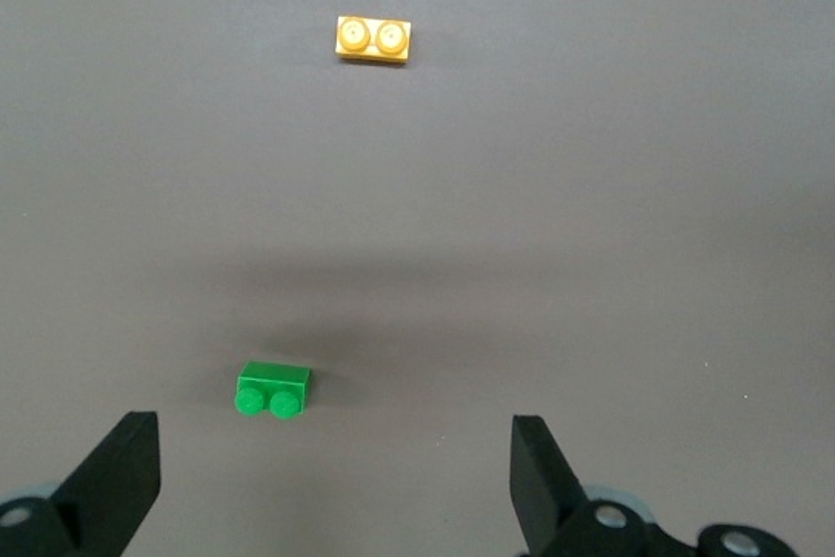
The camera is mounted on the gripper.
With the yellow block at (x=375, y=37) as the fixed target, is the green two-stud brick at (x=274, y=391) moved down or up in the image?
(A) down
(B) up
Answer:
(B)
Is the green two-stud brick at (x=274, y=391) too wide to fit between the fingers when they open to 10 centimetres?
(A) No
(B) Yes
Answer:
(A)
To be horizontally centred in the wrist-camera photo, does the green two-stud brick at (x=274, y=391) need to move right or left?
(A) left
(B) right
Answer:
(B)
